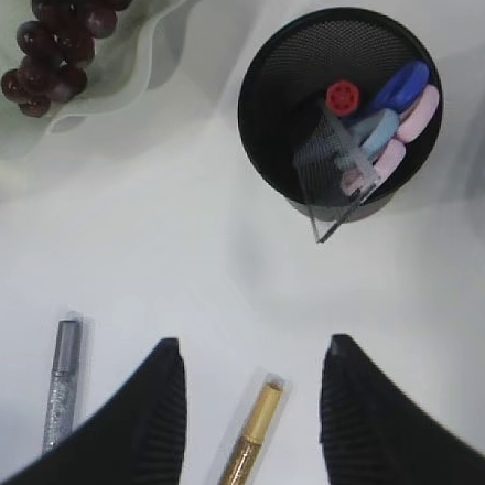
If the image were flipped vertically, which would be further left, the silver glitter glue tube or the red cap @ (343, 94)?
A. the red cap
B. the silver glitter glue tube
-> B
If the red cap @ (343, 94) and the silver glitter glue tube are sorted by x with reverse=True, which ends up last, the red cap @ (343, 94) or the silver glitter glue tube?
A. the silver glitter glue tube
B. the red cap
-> A
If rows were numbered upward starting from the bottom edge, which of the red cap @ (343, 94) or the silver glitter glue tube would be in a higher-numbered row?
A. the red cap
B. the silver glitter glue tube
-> A
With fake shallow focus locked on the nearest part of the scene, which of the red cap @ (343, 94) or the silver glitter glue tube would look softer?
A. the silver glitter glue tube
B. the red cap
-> A
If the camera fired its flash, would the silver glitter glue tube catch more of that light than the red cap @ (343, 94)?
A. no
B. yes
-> A
